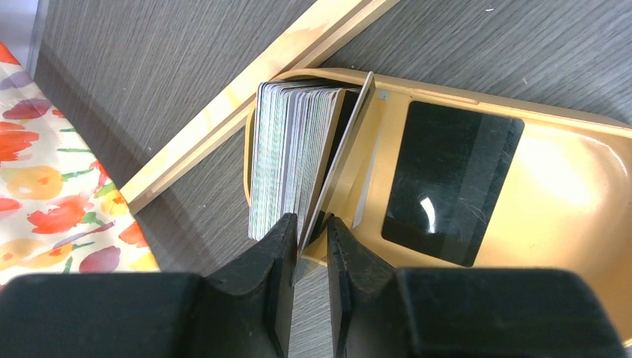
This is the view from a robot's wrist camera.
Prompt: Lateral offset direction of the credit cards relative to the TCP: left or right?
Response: Left

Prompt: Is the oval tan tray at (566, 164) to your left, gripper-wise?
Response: No

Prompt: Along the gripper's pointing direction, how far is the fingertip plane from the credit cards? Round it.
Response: About 1 inch

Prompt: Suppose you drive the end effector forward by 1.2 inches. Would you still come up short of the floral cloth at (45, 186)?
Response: Yes

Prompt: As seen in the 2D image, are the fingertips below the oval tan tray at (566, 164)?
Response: Yes

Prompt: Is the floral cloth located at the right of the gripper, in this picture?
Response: No

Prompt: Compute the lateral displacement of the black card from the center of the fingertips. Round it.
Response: 3 inches right

